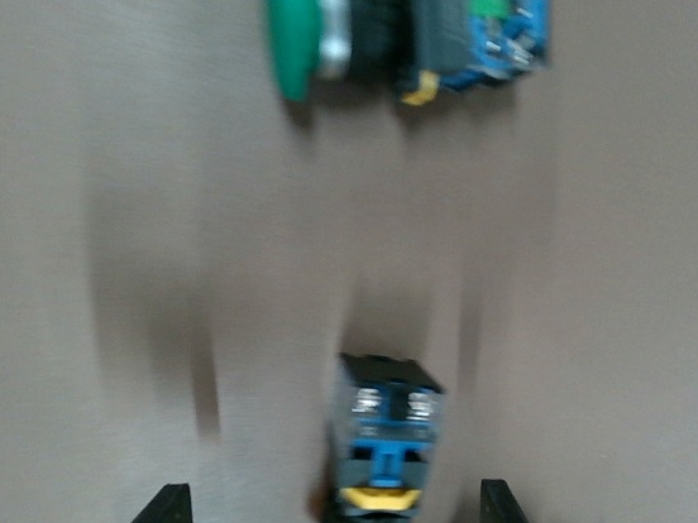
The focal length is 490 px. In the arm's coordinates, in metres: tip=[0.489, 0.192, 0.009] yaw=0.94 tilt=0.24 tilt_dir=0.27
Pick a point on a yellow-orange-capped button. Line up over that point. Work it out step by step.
Yellow-orange-capped button: pixel (378, 470)
Going straight down, the gripper lands at: (338, 493)
Error right in the picture ≈ 0.011 m
Error up in the picture ≈ 0.014 m
Picture right, in the arm's axes = (cos(yaw), sin(yaw)) = (cos(0.94), sin(0.94)) = (0.590, 0.808)
Picture up, in the arm's axes = (-sin(yaw), cos(yaw)) = (-0.808, 0.590)
Move = error right × picture right + error up × picture up = 0.011 × (0.590, 0.808) + 0.014 × (-0.808, 0.590) = (-0.005, 0.017) m
Goal = tip + move = (0.489, 0.192) + (-0.005, 0.017) = (0.484, 0.209) m
Length of the move = √((-0.005)² + 0.017²) = 0.018 m
Lined up before moving (within 0.02 m)? 0.018 < 0.02, so yes
